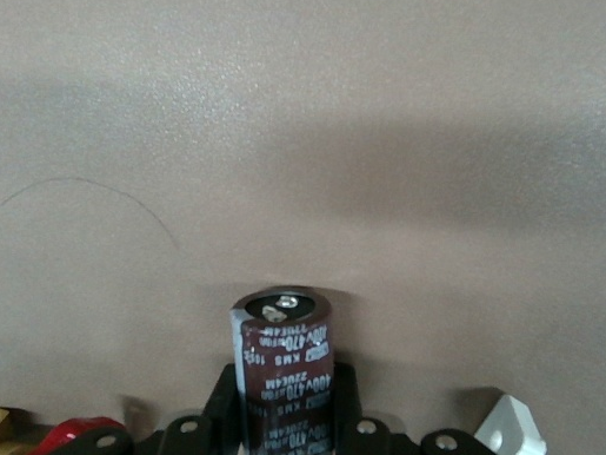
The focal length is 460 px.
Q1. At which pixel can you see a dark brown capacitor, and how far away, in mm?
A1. (281, 358), 123 millimeters

